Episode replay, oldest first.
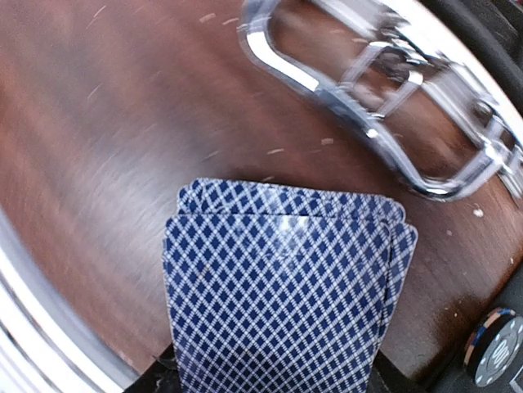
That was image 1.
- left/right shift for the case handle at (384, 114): Right: 4.3 cm.
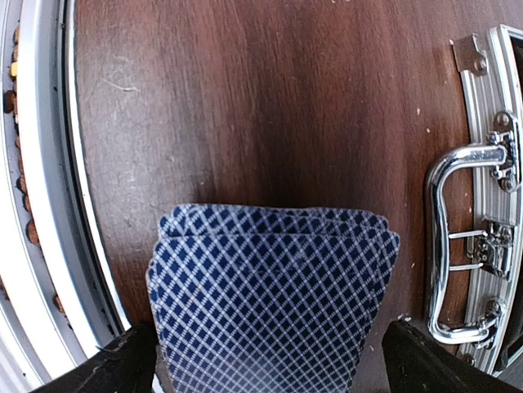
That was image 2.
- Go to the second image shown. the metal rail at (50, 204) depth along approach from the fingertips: 0.9 cm.
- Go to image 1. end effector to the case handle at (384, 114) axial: 3.7 cm.
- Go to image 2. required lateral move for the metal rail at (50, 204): Left.
